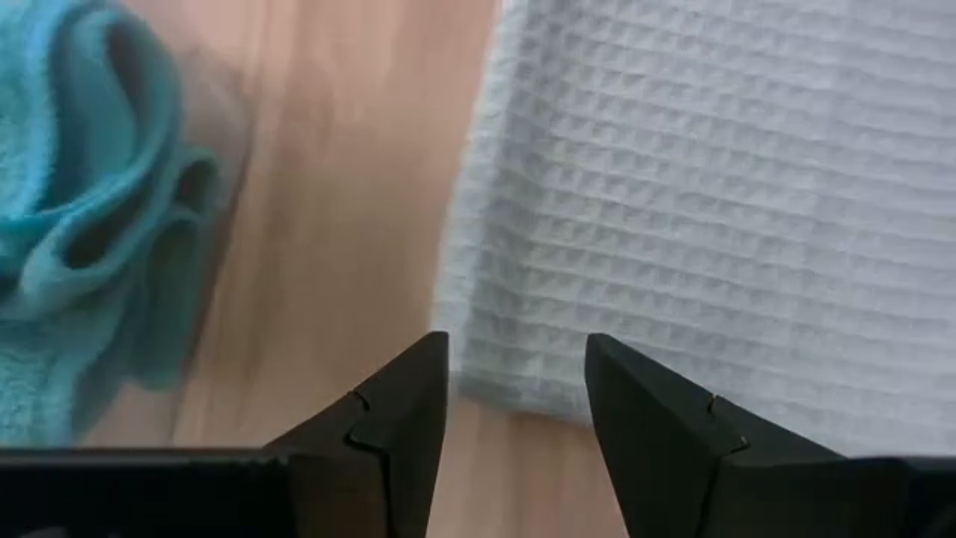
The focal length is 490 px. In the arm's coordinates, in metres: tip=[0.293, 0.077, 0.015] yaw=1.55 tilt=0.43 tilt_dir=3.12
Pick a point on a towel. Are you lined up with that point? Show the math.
Towel: at (108, 184)
Spot straight below the gripper: (516, 348)
Gap right in the image ≈ -0.089 m
Gap up in the image ≈ 0.037 m
Image right, in the arm's axes = (cos(yaw), sin(yaw)) = (cos(1.55), sin(1.55)) = (0.021, 1.000)
Image up, in the arm's axes = (-sin(yaw), cos(yaw)) = (-1.000, 0.021)
Move = gap right × image right + gap up × image up = -0.089 × (0.021, 1.000) + 0.037 × (-1.000, 0.021) = (-0.039, -0.088) m
New position = tip + move = (0.293, 0.077) + (-0.039, -0.088) = (0.254, -0.011) m
Length of the move = √((-0.039)² + (-0.088)²) = 0.096 m
Lined up (within 0.02 m)? 0.096 ≥ 0.02, so no
